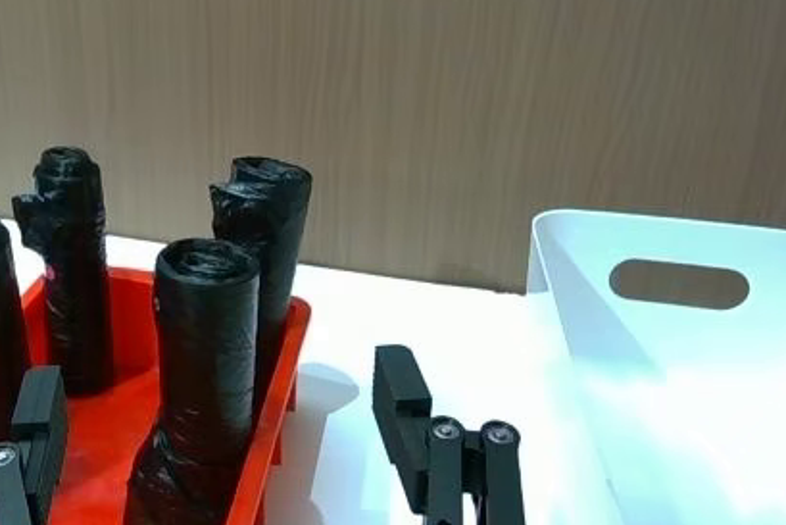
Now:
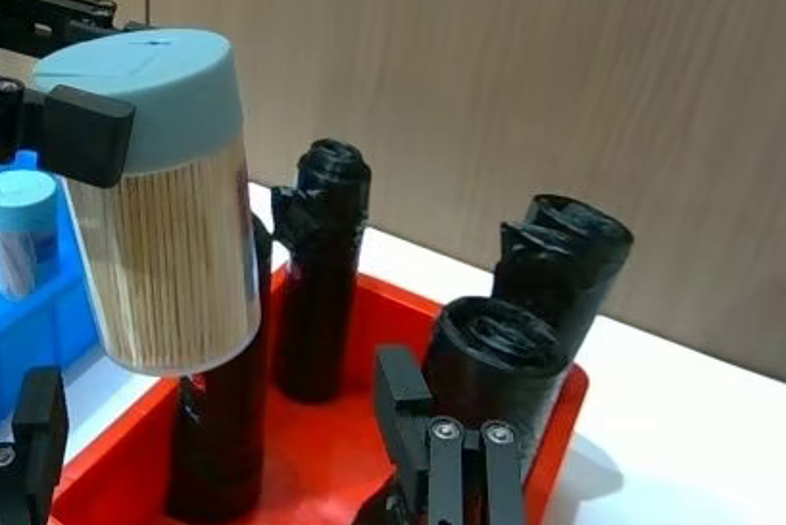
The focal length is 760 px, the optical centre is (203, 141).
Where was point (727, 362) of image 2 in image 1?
[427, 282]
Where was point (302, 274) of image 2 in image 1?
[56, 273]
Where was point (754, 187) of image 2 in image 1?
[413, 134]
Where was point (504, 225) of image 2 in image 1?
[212, 187]
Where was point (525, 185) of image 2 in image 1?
hidden
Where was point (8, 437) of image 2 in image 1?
out of view
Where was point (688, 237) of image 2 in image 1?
[378, 185]
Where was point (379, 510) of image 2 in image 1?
[148, 453]
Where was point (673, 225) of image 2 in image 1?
[365, 178]
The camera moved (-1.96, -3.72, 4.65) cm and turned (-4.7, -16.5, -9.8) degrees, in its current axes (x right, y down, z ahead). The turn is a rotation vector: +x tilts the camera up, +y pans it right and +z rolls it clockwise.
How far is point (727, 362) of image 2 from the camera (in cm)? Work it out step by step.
Match in image 1: (427, 282)
Lens distortion: small
Corrected for the turn = (427, 282) rotated by (4.7, 16.5, 9.8) degrees = (661, 293)
Disparity in y = 293 - 362 = -69 px
Pixels from centre = 293 - 141 = 152 px
Depth = (focal length × move down - pixels from centre × move ahead) / disparity = (760 × (-3.72) - 152 × 4.65) / (-69) = (-2827.2 - 706.8) / (-69) = -3534 / (-69) = 51.2 cm
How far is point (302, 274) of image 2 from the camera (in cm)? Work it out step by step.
Match in image 1: (56, 273)
Lens distortion: small
Corrected for the turn = (56, 273) rotated by (4.7, 16.5, 9.8) degrees = (262, 200)
Disparity in y = 200 - 274 = -74 px
Pixels from centre = 200 - 141 = 59 px
Depth = (focal length × move down - pixels from centre × move ahead) / disparity = (760 × (-3.72) - 59 × 4.65) / (-74) = (-2827.2 - 274.35) / (-74) = -3101.55 / (-74) = 41.9 cm
